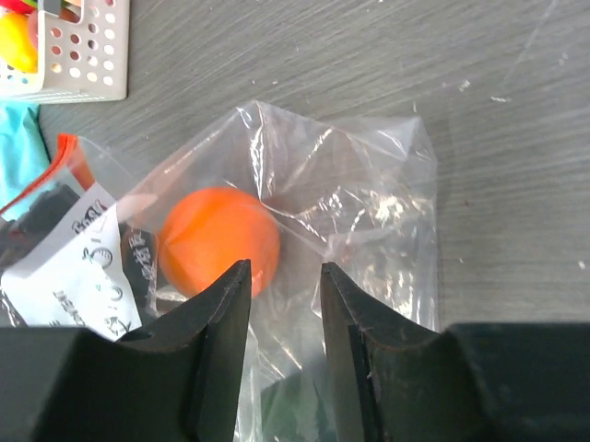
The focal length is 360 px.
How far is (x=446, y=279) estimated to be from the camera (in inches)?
7.36

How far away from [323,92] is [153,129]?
0.199m

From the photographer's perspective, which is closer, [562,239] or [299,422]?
[562,239]

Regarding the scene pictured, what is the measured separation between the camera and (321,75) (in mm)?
229

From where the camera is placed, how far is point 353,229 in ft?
0.722

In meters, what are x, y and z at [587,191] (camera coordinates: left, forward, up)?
(-0.124, 0.149, 0.014)

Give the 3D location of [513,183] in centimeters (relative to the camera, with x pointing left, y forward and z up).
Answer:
(-10.3, 16.6, 1.9)

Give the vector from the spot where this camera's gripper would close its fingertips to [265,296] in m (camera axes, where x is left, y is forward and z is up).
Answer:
(0.016, 0.120, -0.035)

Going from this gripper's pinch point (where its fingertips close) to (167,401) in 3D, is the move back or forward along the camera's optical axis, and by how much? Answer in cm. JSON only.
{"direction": "back", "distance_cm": 9.4}

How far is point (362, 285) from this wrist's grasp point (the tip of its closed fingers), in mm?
85

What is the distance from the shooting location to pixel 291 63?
9.55 inches

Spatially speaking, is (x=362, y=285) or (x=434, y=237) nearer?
(x=434, y=237)

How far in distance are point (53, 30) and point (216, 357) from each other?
0.366m

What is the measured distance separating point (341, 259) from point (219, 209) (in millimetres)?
81

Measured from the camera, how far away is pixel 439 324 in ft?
0.625

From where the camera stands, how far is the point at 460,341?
34mm

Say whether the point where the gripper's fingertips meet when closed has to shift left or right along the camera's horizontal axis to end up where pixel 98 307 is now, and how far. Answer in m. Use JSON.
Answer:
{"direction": "left", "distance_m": 0.091}

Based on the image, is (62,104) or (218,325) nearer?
(218,325)

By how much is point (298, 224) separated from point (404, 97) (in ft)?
0.334

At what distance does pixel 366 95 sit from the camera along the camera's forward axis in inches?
8.26

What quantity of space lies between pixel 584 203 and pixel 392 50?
12.0 cm

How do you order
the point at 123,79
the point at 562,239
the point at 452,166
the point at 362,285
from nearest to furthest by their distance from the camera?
the point at 562,239, the point at 452,166, the point at 362,285, the point at 123,79

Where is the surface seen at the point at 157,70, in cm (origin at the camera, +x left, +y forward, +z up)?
(12.7, 34.4, 14.8)

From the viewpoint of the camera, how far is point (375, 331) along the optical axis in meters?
0.075

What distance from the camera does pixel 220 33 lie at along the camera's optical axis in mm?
285

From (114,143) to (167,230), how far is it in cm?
25.9

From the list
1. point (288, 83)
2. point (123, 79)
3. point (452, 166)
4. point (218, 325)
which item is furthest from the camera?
point (123, 79)
